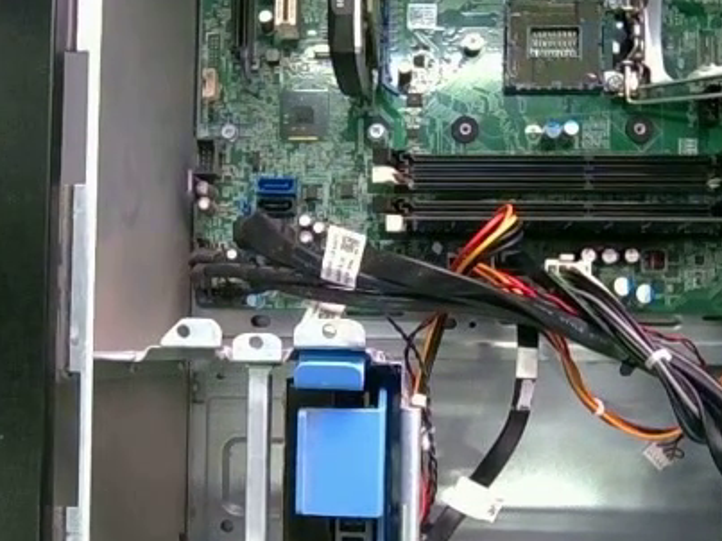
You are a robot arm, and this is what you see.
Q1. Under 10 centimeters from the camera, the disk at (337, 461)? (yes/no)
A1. No.

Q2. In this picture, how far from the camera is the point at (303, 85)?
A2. 32.4 centimeters.

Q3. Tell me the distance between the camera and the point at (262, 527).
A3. 17.0 centimeters.

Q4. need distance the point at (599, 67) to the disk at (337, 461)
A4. 22.5 centimeters.

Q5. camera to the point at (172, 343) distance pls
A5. 17.3 centimeters.

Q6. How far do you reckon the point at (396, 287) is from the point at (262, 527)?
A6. 9.9 centimeters.

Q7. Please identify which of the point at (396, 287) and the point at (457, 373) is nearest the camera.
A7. The point at (396, 287).

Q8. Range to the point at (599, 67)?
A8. 31.5 centimeters.

